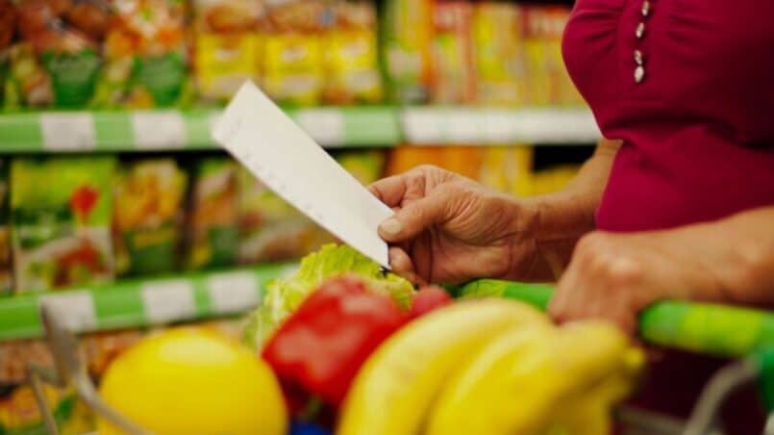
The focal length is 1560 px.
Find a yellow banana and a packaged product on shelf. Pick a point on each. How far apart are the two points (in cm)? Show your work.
Yellow banana: at (406, 402), depth ~ 103.8 cm
Packaged product on shelf: at (62, 221), depth ~ 263.1 cm
Difference across the image ~ 66.2 cm
Depth difference = 263.1 - 103.8 = 159.3 cm
Total distance = sqrt(difference across the image**2 + depth difference**2) = sqrt(66.2**2 + 159.3**2) = 172.5 cm
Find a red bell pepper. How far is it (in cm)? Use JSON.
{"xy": [330, 340], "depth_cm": 113.1}
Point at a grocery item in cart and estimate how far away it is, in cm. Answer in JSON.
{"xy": [189, 404], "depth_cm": 104.5}
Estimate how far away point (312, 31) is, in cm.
289.8
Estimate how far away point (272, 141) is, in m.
1.423
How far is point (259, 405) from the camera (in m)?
1.065
